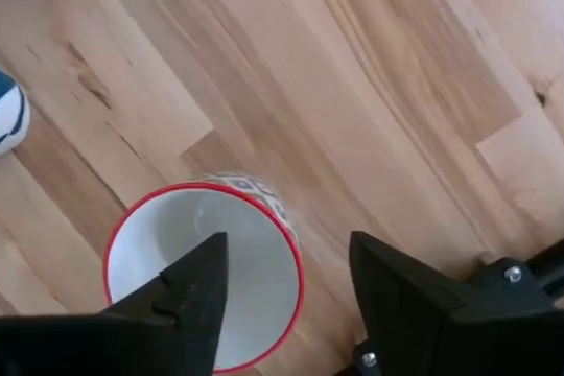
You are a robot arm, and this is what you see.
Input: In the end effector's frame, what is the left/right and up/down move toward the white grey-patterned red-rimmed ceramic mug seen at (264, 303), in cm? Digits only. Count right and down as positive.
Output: -0.9, 4.0
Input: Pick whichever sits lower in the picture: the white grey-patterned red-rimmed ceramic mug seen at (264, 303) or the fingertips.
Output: the white grey-patterned red-rimmed ceramic mug seen at (264, 303)
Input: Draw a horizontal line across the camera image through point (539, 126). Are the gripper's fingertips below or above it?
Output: below
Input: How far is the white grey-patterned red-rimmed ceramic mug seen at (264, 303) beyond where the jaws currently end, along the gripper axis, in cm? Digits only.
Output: 2.1
